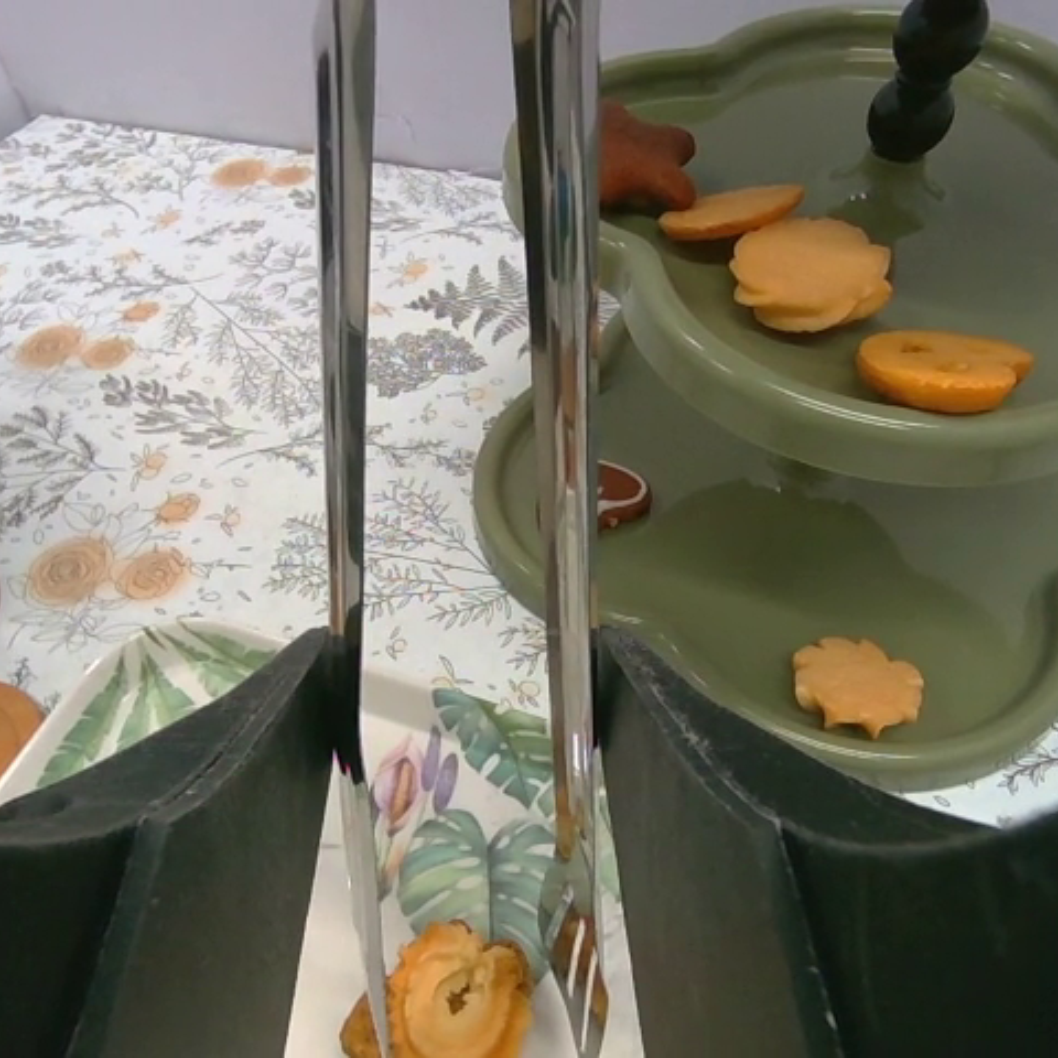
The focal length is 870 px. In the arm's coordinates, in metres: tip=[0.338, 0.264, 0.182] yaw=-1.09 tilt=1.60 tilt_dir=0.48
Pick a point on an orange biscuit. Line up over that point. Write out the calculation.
Orange biscuit: pixel (459, 997)
Going straight down, the gripper lands at: (528, 936)
Offset right in the picture ≈ -0.019 m
Offset up in the picture ≈ -0.022 m
Picture right, in the arm's axes = (cos(yaw), sin(yaw)) = (cos(-1.09), sin(-1.09)) = (0.462, -0.887)
Picture up, in the arm's axes = (-sin(yaw), cos(yaw)) = (0.887, 0.462)
Move = offset right * picture right + offset up * picture up = -0.019 * (0.462, -0.887) + (-0.022) * (0.887, 0.462) = (-0.028, 0.007) m
New position = tip + move = (0.338, 0.264) + (-0.028, 0.007) = (0.310, 0.271) m
Length of the move = sqrt((-0.028)^2 + 0.007^2) = 0.029 m
Already lined up (within 0.02 m)? 0.029 >= 0.02, so no
